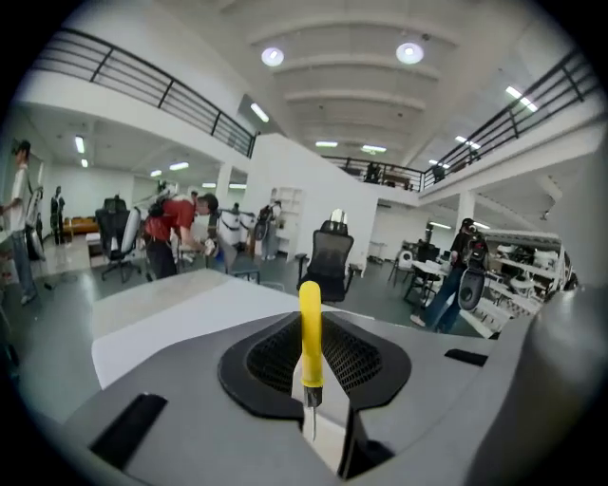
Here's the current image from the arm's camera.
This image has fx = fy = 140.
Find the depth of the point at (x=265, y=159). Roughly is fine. Close to 361 centimetres.
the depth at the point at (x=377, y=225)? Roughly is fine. The depth is 518 centimetres.
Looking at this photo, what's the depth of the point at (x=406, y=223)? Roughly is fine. 495 centimetres or so.
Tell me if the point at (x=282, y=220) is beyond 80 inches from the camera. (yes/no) Yes.
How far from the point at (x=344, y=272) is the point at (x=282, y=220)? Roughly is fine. About 244 centimetres apart.
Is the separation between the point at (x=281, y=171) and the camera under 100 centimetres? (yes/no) No.
